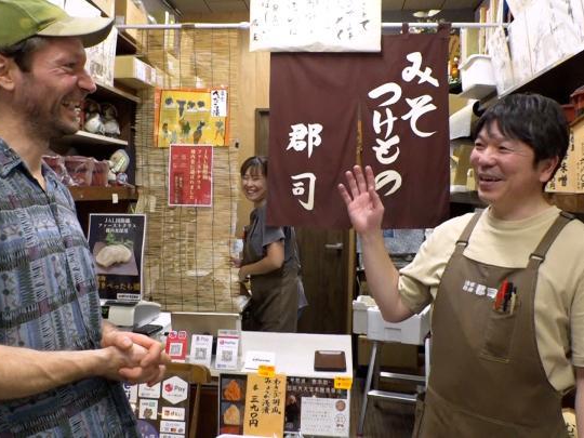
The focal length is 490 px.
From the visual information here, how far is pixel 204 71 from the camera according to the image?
8.21 ft

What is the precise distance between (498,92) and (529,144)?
1.24m

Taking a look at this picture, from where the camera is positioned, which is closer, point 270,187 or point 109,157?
point 270,187

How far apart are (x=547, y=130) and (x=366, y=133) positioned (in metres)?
0.80

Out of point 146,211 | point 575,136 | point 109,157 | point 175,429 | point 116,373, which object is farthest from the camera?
point 109,157

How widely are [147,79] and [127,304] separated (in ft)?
4.85

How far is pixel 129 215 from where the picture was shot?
2.21 metres

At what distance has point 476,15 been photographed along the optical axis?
16.3 ft

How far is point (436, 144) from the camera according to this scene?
6.81 feet

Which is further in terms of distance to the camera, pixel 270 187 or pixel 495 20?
pixel 495 20

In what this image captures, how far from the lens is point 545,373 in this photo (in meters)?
1.37

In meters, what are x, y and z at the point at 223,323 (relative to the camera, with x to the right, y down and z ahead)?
(-0.31, 0.47, 2.18)

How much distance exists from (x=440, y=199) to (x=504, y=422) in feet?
3.05

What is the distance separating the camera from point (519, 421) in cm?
141

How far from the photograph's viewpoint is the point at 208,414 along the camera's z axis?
2.08 metres

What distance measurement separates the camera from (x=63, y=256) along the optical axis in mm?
1060

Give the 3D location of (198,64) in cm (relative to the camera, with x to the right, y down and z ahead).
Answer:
(-48, -80, 251)

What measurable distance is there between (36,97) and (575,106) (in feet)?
5.40

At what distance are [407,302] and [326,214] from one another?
545 mm

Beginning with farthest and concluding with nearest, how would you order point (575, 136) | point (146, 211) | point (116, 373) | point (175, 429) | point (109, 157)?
point (109, 157) → point (146, 211) → point (175, 429) → point (575, 136) → point (116, 373)

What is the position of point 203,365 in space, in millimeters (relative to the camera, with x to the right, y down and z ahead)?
(-374, 618, 2058)

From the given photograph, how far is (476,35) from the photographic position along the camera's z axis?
3.09 m

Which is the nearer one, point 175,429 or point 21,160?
point 21,160
